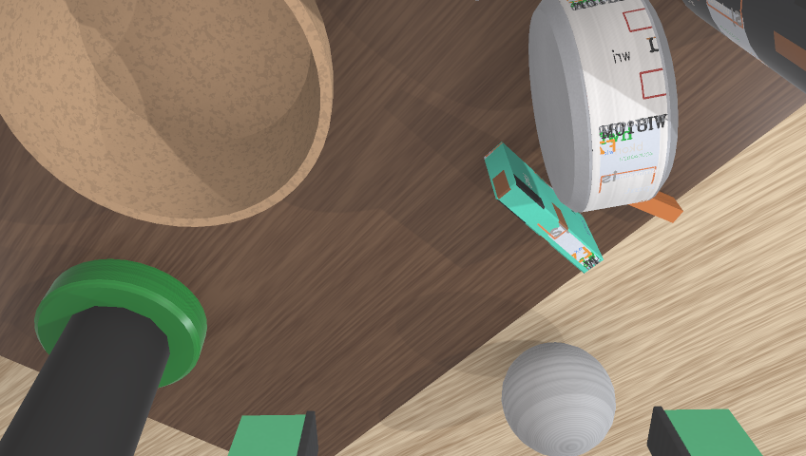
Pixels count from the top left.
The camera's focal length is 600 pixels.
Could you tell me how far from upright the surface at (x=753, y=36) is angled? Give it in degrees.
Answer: 0 deg
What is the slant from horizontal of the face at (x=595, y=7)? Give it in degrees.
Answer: 76 deg
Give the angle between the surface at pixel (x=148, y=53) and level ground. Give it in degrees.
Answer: 0 deg
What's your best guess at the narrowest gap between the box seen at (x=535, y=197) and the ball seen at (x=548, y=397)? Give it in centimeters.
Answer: 7 cm
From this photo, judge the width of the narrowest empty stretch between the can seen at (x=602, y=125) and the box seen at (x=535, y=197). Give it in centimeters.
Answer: 1 cm
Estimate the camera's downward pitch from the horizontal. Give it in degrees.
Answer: 54 deg
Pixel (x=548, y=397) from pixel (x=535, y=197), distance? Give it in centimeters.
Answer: 13 cm
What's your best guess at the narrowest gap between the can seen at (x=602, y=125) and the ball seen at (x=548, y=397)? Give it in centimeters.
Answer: 12 cm
